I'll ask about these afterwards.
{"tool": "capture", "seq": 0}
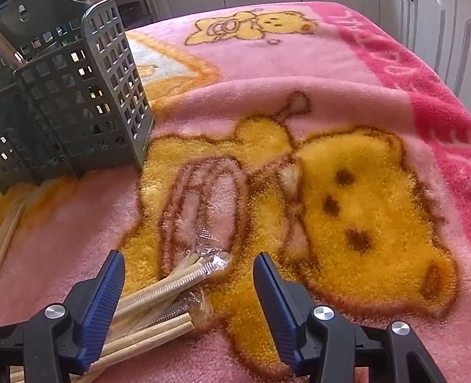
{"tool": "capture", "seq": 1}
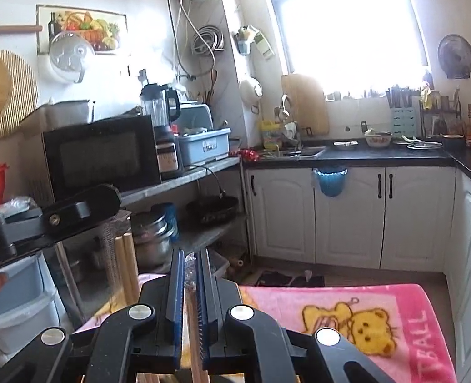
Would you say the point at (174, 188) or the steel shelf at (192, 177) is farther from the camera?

point at (174, 188)

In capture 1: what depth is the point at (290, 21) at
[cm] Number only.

190.5

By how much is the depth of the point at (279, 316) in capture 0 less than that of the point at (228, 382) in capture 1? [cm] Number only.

17.4

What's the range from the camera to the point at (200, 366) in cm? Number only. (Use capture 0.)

10.8

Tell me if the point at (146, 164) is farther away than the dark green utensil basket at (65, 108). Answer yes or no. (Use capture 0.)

Yes.

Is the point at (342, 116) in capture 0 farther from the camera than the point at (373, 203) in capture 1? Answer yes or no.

No.

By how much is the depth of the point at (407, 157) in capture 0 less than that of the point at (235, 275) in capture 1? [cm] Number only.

134.6

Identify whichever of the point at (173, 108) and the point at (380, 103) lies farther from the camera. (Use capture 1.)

point at (380, 103)

